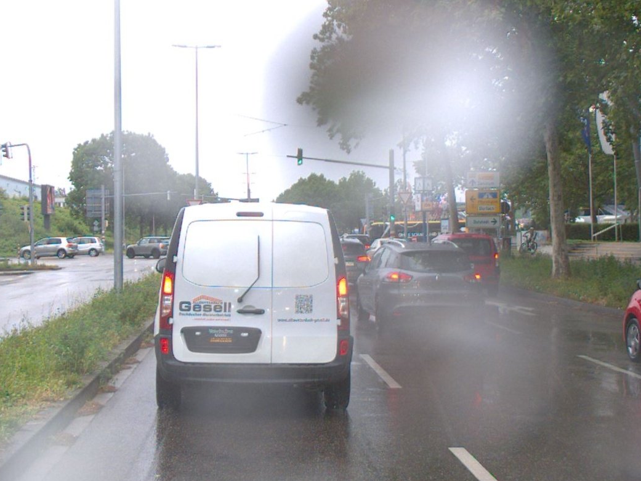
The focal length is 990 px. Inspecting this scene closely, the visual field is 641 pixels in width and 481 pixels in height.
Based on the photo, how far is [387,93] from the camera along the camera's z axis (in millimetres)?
43640

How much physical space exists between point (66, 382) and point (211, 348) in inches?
56.0

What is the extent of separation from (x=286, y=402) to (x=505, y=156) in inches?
1537

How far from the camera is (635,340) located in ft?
43.0

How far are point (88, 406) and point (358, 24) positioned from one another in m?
25.2

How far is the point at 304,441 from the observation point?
8147 mm

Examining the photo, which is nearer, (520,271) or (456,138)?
(520,271)

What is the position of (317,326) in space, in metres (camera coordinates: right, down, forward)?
(-0.03, 0.68, 8.33)

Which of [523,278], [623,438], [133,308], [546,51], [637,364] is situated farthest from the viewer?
[523,278]

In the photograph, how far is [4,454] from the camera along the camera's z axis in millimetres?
6094

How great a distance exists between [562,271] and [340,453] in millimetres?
23618

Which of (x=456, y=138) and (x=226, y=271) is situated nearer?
(x=226, y=271)

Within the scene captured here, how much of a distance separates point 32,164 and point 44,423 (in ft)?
152

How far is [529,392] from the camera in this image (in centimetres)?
4068

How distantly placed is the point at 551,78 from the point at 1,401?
71.4 feet

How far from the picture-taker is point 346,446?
26.7ft

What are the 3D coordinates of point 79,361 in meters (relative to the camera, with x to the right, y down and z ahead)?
(-2.37, 1.14, 9.69)

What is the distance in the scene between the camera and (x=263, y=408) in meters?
8.23

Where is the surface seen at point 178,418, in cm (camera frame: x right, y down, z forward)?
(-117, 140, 815)

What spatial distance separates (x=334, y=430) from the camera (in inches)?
320

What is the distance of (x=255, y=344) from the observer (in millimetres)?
8228

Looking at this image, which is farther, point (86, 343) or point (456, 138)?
point (456, 138)

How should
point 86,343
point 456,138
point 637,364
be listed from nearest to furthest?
point 86,343 < point 637,364 < point 456,138
